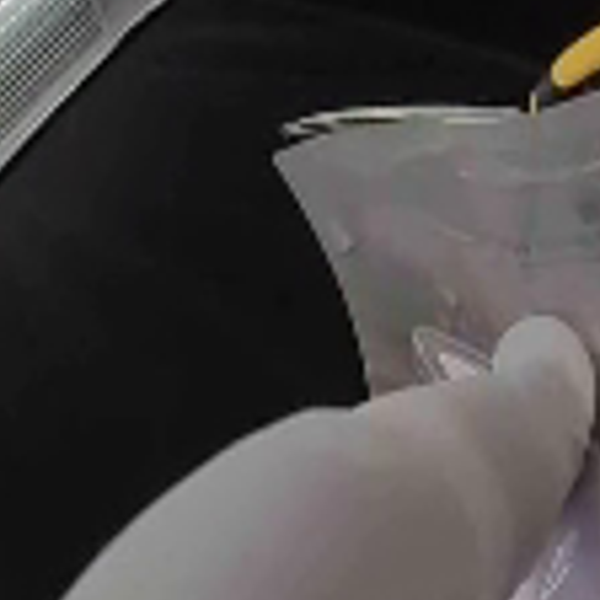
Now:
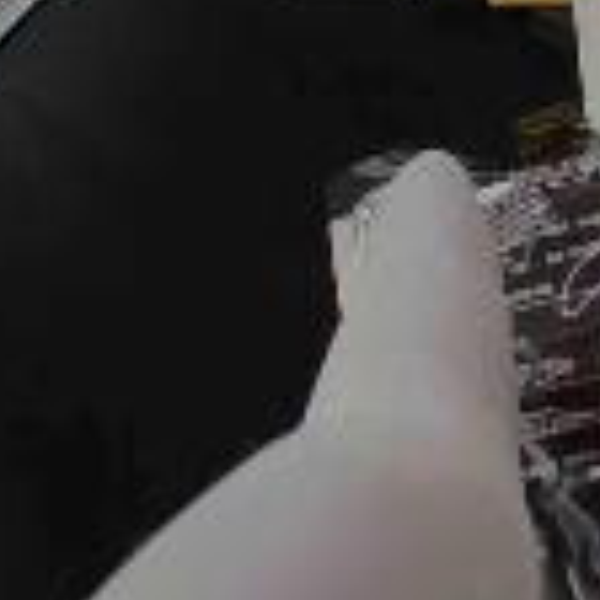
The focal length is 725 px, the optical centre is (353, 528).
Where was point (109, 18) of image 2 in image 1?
[116, 138]
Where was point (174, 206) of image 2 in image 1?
[191, 328]
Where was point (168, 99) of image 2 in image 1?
[180, 218]
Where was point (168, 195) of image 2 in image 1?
[185, 317]
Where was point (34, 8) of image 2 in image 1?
[40, 129]
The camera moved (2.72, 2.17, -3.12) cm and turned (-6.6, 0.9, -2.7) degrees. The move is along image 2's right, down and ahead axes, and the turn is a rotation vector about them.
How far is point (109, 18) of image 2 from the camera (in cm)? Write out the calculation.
In image 1: (116, 138)
Lens distortion: too large to triangulate
Depth ≈ 117.6 cm
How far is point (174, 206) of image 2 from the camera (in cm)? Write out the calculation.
In image 1: (191, 328)
Lens distortion: too large to triangulate
Depth ≈ 93.4 cm
